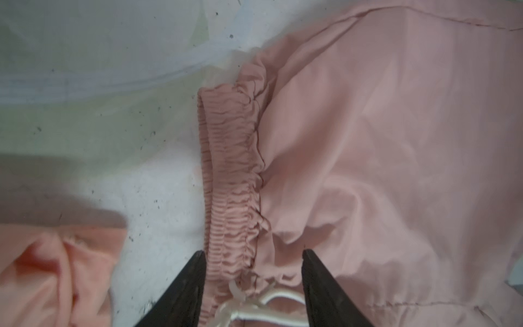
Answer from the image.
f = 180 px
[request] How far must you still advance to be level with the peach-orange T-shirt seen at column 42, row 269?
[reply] 0.009 m
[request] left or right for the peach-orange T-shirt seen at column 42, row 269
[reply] left
